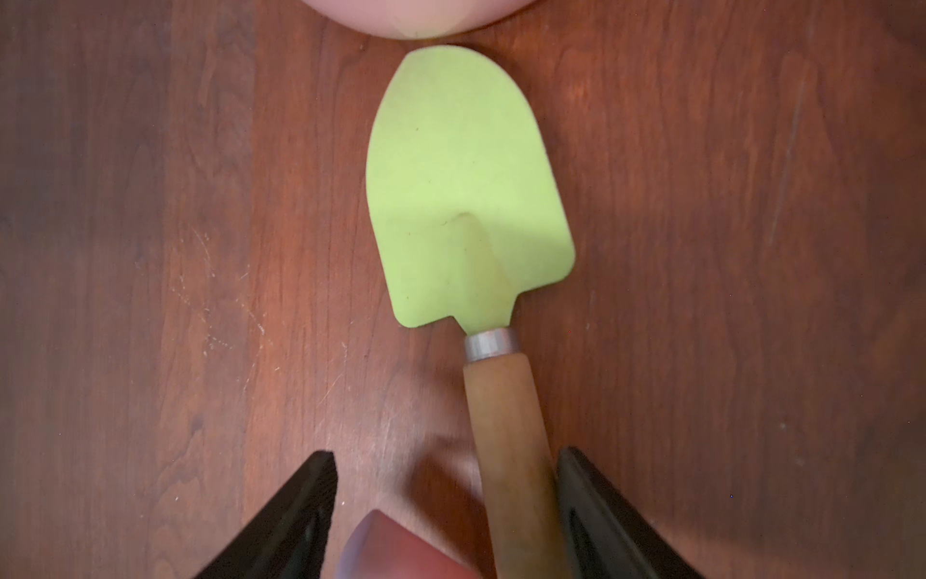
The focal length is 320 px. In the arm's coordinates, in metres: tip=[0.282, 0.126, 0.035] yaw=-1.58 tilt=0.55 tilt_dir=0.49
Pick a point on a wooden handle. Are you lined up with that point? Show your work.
Wooden handle: at (511, 441)
Where the gripper would land: (472, 430)
Offset right in the picture ≈ 0.017 m
Offset up in the picture ≈ 0.010 m, after correcting for the viewing angle (in raw pixels, the point is below the landing spot)
Picture right, in the arm's axes = (cos(yaw), sin(yaw)) = (cos(-1.58), sin(-1.58)) = (-0.009, -1.000)
Picture up, in the arm's axes = (-sin(yaw), cos(yaw)) = (1.000, -0.009)
Move = offset right · picture right + offset up · picture up = 0.017 · (-0.009, -1.000) + 0.010 · (1.000, -0.009) = (0.010, -0.017) m
Target = tip + move = (0.282, 0.126) + (0.010, -0.017) = (0.292, 0.109) m
Length of the move = √(0.010² + (-0.017)²) = 0.01972 m
Lined up (within 0.02 m)? 0.01972 < 0.02, so yes
